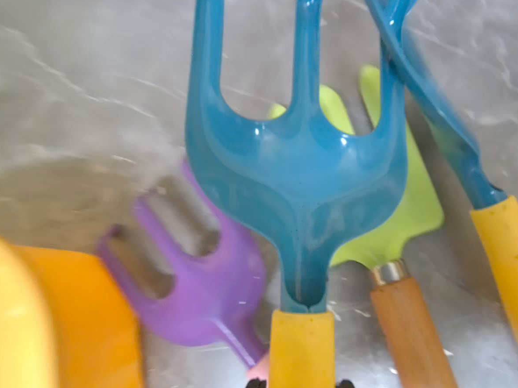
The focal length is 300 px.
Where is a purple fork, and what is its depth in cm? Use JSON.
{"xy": [204, 312], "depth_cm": 14.4}
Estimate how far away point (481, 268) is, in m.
0.15
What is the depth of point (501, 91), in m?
0.15
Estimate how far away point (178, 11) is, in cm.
18.3
